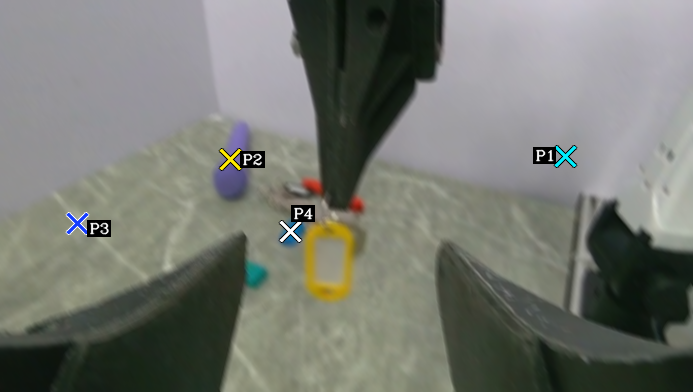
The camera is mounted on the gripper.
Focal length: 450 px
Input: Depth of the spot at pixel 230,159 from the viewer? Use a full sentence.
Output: The camera's distance to the spot at pixel 230,159 comes out to 0.69 m.
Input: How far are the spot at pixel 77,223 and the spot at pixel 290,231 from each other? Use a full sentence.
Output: The distance from the spot at pixel 77,223 to the spot at pixel 290,231 is 0.29 m.
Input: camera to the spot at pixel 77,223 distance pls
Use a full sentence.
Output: In camera coordinates, the spot at pixel 77,223 has a depth of 0.61 m.
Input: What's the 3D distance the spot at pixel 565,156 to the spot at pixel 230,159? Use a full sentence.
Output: As the crow flies, the spot at pixel 565,156 to the spot at pixel 230,159 is 0.51 m.
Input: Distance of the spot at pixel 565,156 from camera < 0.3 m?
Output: no
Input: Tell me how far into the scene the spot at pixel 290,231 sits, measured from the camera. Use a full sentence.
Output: Along the camera's viewing axis, the spot at pixel 290,231 is 0.59 m out.
